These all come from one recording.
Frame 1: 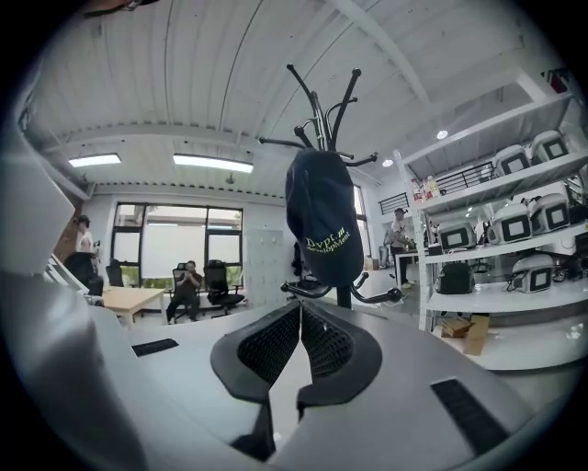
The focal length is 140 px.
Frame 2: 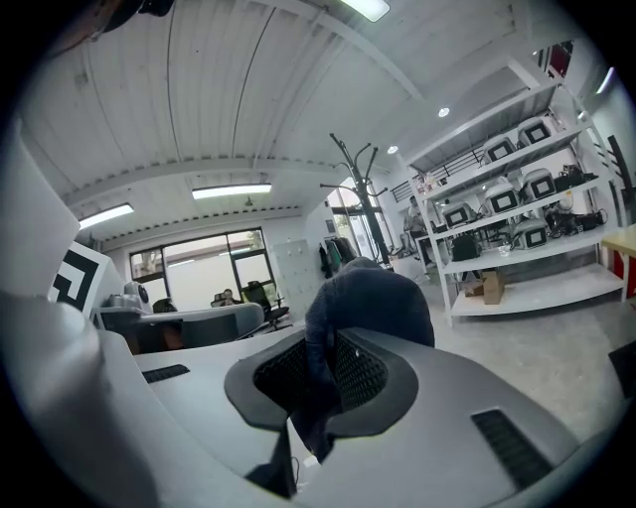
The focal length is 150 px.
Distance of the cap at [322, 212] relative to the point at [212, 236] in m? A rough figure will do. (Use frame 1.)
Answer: ~3.7 metres
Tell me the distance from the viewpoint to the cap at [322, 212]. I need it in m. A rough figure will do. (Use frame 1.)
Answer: ~0.2 metres
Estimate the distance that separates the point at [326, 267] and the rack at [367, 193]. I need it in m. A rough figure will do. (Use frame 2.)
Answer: ~3.6 metres
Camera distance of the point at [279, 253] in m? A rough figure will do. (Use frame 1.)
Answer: ~3.3 metres
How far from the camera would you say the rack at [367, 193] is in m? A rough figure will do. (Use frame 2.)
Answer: ~0.7 metres
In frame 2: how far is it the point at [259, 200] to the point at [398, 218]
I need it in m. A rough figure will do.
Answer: ~5.9 metres
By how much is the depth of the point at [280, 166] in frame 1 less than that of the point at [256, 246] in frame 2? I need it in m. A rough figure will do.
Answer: 1.2 metres
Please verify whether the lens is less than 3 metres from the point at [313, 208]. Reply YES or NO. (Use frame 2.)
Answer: NO
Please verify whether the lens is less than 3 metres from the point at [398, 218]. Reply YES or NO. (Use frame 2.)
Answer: NO
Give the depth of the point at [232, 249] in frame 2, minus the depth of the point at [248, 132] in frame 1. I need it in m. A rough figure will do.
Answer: 1.8 metres
